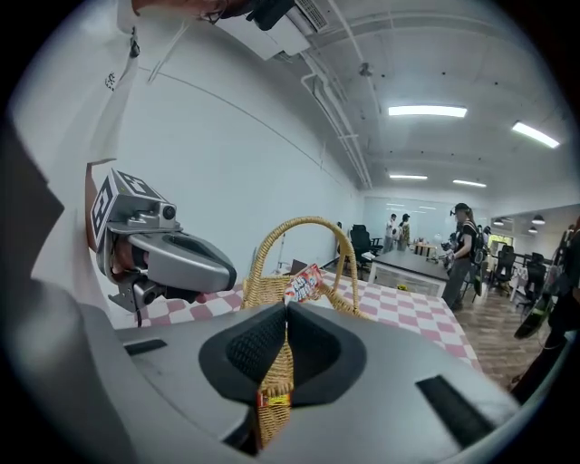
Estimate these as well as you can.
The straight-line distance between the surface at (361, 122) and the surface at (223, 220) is 3.71 metres.
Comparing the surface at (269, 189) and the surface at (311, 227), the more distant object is the surface at (311, 227).
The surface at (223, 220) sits 1.13 metres from the camera.
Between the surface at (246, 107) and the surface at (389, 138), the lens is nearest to the surface at (246, 107).
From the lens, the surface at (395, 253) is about 1.71 metres away.
